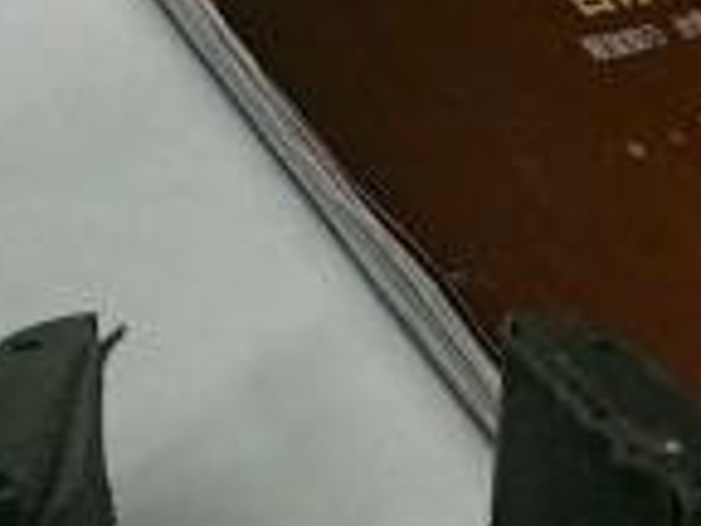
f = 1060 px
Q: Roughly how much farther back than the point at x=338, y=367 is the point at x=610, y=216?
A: 3.5 cm
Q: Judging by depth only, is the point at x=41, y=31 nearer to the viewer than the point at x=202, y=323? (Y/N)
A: N
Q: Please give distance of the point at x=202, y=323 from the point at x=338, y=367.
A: 2.0 cm
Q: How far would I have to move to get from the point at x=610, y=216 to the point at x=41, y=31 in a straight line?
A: 9.7 cm
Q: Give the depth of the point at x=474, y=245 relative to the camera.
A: 16.2 cm
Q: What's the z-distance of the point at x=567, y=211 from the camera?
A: 17.7 cm
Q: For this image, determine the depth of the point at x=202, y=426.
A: 13.2 cm
